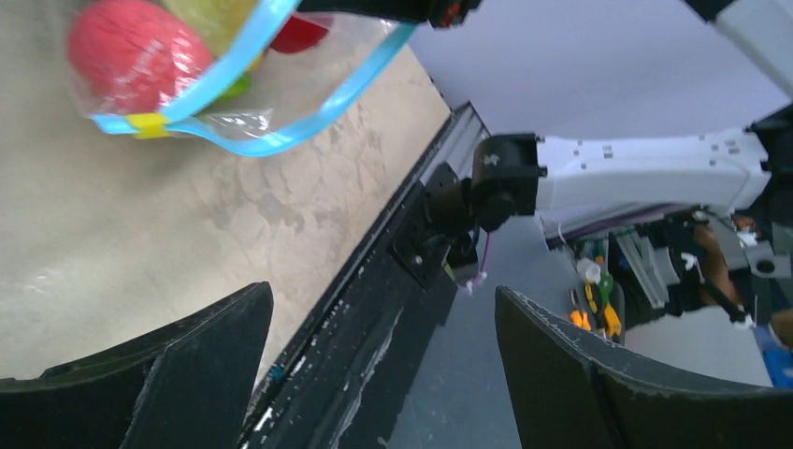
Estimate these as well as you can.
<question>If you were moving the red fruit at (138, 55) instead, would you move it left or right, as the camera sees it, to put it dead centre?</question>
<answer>right</answer>
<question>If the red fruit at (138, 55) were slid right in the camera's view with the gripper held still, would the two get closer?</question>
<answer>yes</answer>
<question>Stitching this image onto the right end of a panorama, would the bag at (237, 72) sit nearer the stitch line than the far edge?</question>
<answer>yes</answer>
